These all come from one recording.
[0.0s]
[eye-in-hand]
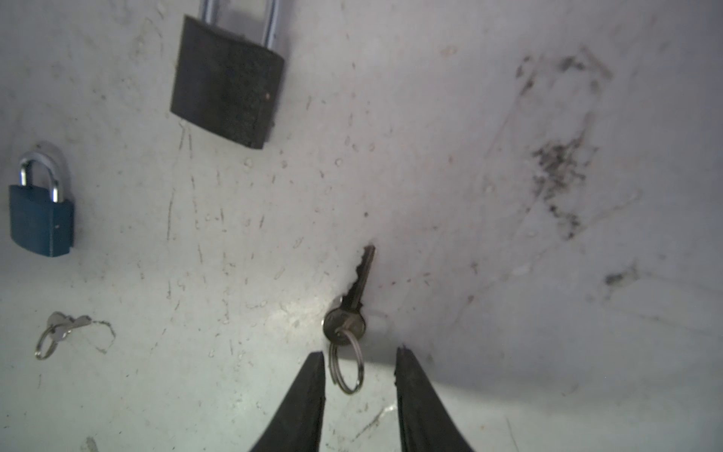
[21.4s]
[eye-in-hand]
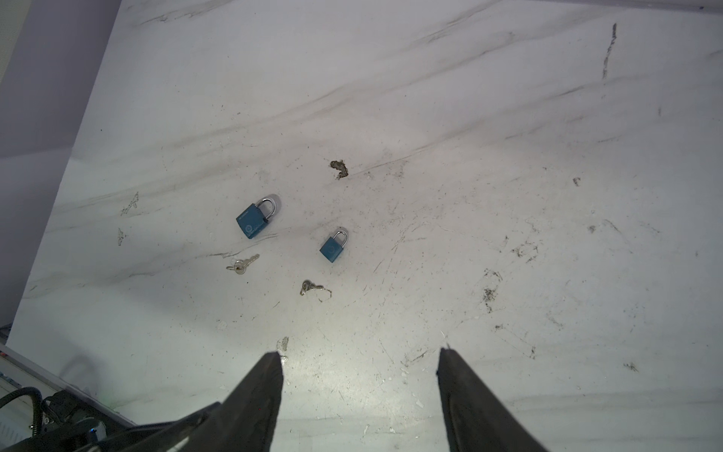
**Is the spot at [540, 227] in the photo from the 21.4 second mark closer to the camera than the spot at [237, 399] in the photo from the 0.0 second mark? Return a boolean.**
False

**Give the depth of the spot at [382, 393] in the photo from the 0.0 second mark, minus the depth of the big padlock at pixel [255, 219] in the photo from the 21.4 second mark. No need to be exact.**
-0.27 m.

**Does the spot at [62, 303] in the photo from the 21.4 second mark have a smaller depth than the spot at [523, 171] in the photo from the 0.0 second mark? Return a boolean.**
False

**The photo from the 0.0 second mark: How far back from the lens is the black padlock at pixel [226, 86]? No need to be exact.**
0.08 m.

